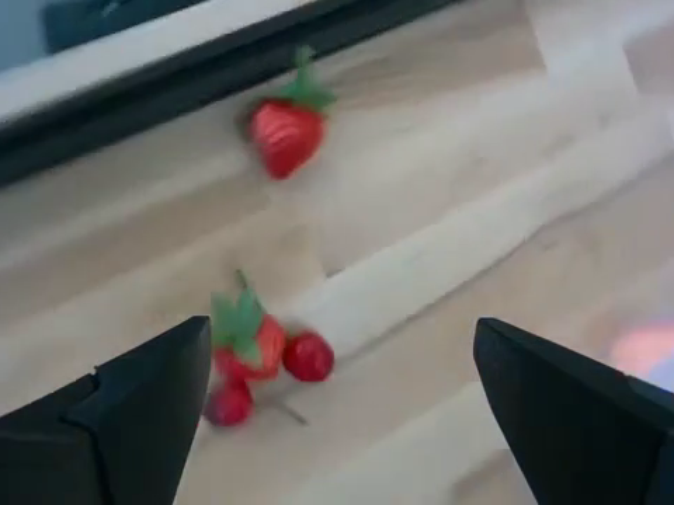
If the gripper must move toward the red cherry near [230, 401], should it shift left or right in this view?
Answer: Left.
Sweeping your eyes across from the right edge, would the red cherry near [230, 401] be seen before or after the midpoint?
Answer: After.
